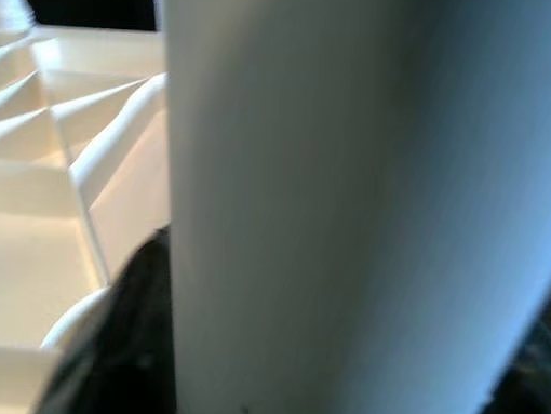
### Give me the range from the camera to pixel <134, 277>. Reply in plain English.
Estimated at 7.0 centimeters.

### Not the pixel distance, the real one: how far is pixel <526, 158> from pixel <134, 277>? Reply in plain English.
It comes to 5.7 centimeters.

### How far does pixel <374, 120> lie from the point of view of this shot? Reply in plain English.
4.5 centimeters from the camera.

